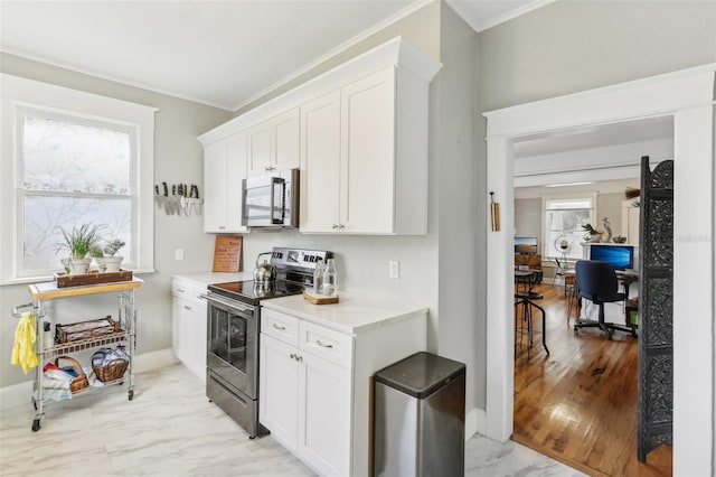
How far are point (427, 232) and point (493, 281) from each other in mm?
635

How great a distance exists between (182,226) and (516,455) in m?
3.62

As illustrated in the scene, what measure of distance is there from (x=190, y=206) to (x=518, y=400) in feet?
12.2

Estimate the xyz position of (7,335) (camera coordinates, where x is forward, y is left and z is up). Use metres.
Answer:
(2.87, 2.88, -0.79)

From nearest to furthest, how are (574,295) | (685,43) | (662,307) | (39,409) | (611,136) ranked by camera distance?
(685,43), (662,307), (39,409), (611,136), (574,295)

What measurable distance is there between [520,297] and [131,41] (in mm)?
4329

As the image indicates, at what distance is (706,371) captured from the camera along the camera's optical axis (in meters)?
1.72

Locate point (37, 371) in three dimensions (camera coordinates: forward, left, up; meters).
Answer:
(2.61, 2.39, -0.99)

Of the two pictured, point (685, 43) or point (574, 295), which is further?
point (574, 295)

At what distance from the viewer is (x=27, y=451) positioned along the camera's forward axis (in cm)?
224

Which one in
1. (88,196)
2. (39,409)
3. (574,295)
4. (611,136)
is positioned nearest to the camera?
(39,409)

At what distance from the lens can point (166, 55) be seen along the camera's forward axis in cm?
288

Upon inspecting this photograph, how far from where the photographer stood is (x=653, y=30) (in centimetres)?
183

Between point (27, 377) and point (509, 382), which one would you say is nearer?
point (509, 382)

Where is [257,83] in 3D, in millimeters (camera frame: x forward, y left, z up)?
(3438, 984, 1523)

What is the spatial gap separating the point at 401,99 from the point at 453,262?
1058 mm

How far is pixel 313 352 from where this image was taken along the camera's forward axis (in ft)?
6.43

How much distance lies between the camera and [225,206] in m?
3.55

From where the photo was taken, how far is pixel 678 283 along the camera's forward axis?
178 centimetres

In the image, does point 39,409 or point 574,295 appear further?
point 574,295

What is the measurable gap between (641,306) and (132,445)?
337 centimetres

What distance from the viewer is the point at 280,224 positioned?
272 cm

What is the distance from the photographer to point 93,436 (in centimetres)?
242
